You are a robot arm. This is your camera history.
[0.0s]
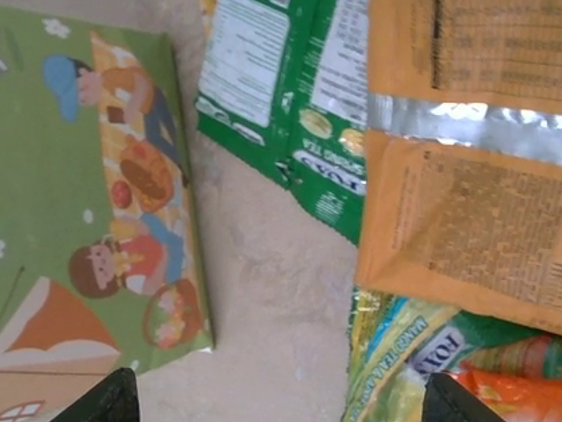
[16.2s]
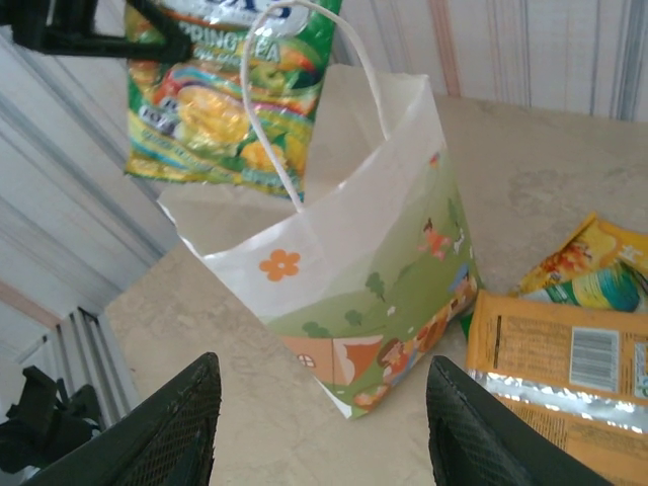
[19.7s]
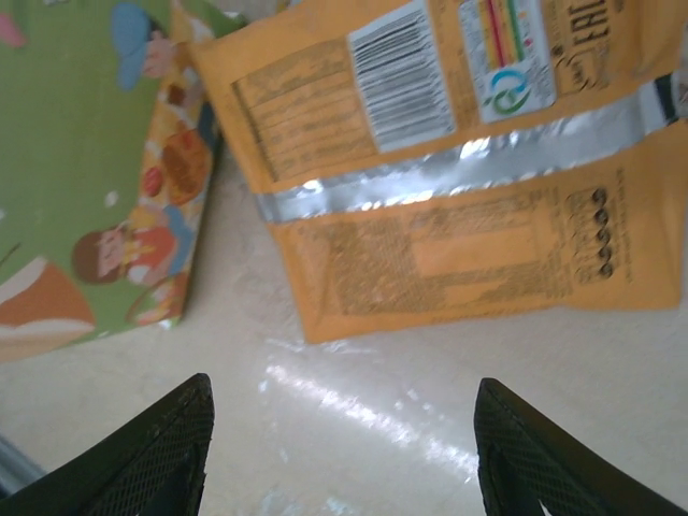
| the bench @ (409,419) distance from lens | 22.5 cm |
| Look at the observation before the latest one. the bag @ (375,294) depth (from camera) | 29.6 cm |
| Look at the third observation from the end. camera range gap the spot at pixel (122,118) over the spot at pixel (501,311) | 8.9 cm |
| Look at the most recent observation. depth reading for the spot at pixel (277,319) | 25.8 cm |
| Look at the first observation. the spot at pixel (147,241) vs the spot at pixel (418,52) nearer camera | The spot at pixel (418,52) |
